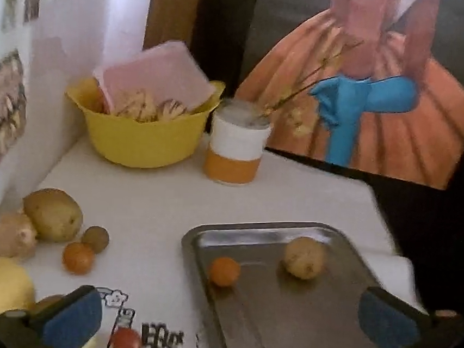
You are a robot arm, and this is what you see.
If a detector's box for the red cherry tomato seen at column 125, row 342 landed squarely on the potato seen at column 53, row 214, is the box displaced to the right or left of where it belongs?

Left

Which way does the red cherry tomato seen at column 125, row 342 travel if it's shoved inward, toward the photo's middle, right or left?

Right

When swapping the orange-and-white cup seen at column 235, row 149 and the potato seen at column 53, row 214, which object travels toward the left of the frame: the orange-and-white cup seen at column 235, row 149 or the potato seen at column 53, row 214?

The orange-and-white cup

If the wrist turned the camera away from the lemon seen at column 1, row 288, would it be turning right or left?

Right

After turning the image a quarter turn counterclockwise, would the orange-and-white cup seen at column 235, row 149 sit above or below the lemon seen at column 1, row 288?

Above

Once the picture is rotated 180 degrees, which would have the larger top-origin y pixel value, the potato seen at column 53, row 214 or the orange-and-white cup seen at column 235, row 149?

The orange-and-white cup

